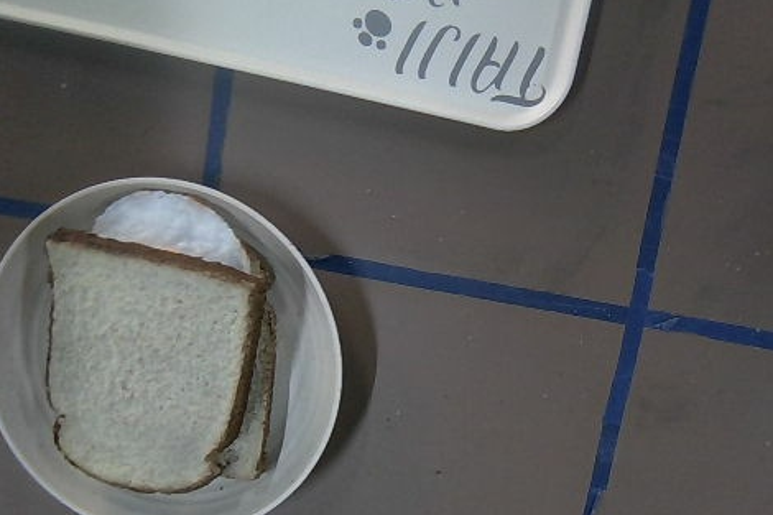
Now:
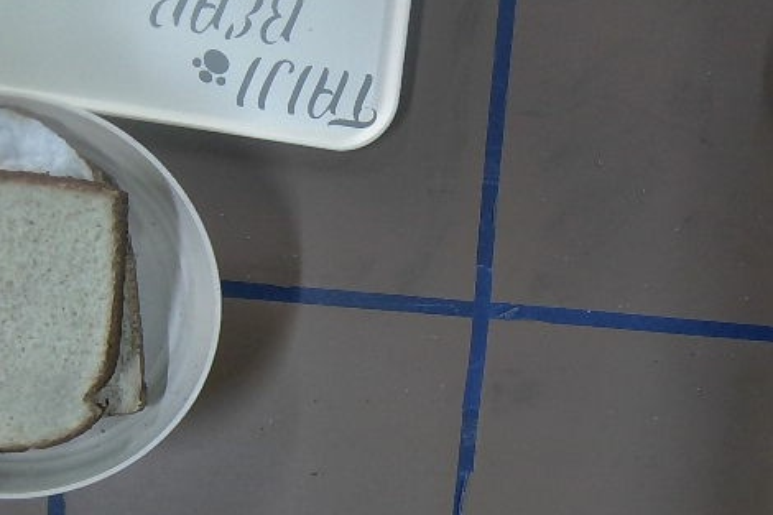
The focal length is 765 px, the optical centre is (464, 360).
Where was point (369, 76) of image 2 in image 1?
[541, 49]
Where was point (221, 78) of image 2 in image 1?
[381, 41]
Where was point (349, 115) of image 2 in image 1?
[515, 92]
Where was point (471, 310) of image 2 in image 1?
[625, 316]
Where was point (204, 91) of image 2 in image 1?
[363, 55]
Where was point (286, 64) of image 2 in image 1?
[453, 31]
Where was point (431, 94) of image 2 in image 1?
[608, 74]
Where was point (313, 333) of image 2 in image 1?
[451, 324]
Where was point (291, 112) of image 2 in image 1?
[453, 84]
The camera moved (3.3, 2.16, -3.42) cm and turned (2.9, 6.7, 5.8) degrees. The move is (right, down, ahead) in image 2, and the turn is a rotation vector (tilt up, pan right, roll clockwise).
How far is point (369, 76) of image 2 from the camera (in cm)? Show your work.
Match in image 1: (541, 49)
Lens distortion: small
Corrected for the turn = (541, 49) rotated by (-2.9, -6.7, -5.8) degrees = (422, 92)
Parallax in x = 422 - 369 = 53 px
Pixels from centre = 422 - 464 = -42 px
Depth = (focal length × move right - pixels from centre × move ahead) / parallax = (765 × 3.3 - (-42) × (-3.42)) / 53 = (2524.5 - 143.64) / 53 = 2380.86 / 53 = 44.9 cm
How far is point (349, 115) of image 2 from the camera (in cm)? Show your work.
Match in image 1: (515, 92)
Lens distortion: small
Corrected for the turn = (515, 92) rotated by (-2.9, -6.7, -5.8) degrees = (400, 135)
Parallax in x = 400 - 349 = 51 px
Pixels from centre = 400 - 464 = -64 px
Depth = (focal length × move right - pixels from centre × move ahead) / parallax = (765 × 3.3 - (-64) × (-3.42)) / 51 = (2524.5 - 218.88) / 51 = 2305.62 / 51 = 45.2 cm
